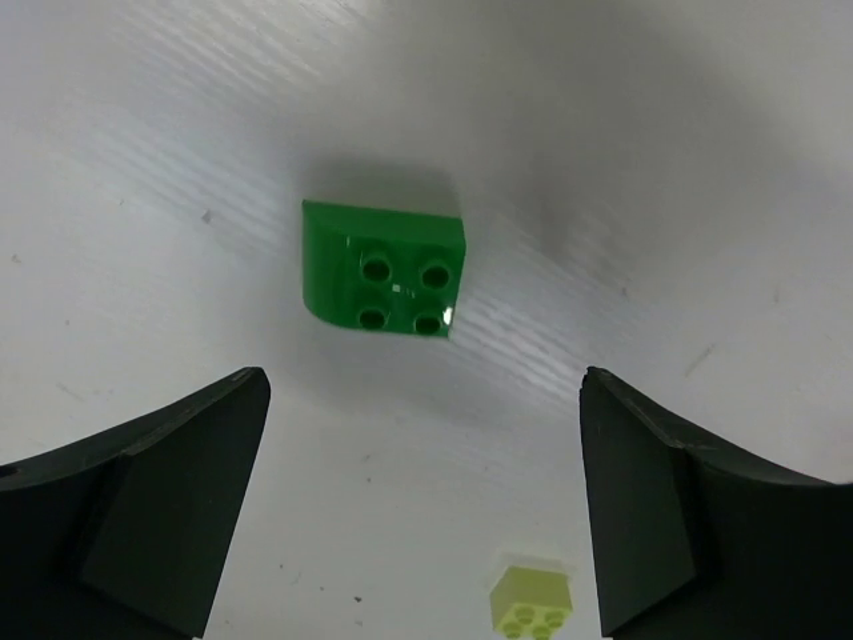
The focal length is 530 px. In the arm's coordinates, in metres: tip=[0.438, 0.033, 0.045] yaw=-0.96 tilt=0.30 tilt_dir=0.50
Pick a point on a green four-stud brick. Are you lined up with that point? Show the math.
Green four-stud brick: pixel (388, 271)
Going straight down, the gripper lands at: (406, 318)
Gap right in the image ≈ -0.004 m
Gap up in the image ≈ 0.029 m
Image right, in the arm's axes = (cos(yaw), sin(yaw)) = (cos(-0.96), sin(-0.96)) = (0.574, -0.819)
Image up, in the arm's axes = (-sin(yaw), cos(yaw)) = (0.819, 0.574)
Move = gap right × image right + gap up × image up = -0.004 × (0.574, -0.819) + 0.029 × (0.819, 0.574) = (0.021, 0.020) m
Target = tip + move = (0.438, 0.033) + (0.021, 0.020) = (0.459, 0.053) m
Distance to move = √(0.021² + 0.020²) = 0.029 m
Lined up (within 0.02 m)? 0.029 ≥ 0.02, so no
